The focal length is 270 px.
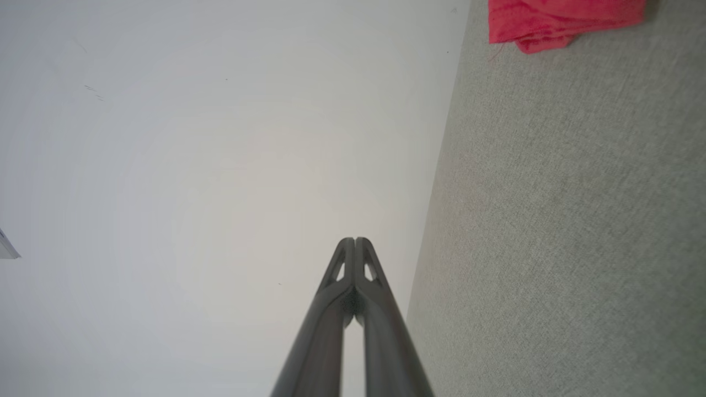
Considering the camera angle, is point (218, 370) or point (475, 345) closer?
point (475, 345)

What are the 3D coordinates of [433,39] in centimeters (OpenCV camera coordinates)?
(14.8, -28.8, 48.9)

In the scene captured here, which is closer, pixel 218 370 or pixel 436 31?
pixel 436 31

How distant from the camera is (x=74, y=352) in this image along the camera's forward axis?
690mm

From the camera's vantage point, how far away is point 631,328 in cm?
11.7

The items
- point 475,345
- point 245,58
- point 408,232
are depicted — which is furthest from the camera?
point 408,232

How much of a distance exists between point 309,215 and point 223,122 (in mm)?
251

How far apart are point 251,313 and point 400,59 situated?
68.2cm

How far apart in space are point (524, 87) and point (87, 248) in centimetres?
82.5

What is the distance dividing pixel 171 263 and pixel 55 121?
34.9 cm

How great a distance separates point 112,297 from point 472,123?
33.26 inches

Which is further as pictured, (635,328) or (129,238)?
(129,238)

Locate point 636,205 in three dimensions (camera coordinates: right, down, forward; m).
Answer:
(0.127, 0.003, 0.116)

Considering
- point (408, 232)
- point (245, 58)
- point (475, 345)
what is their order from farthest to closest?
point (408, 232) > point (245, 58) > point (475, 345)

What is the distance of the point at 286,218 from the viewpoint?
23.55 inches

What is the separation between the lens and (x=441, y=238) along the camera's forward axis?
1.111ft

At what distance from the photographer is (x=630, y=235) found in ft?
0.39

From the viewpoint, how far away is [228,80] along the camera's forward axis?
48.2 centimetres

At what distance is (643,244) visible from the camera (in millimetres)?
113

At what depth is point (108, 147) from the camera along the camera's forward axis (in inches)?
19.78

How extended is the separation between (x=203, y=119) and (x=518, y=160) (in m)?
0.52

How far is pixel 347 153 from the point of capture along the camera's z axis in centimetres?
55.2

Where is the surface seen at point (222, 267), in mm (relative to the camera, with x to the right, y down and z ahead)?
(-302, 161, 633)
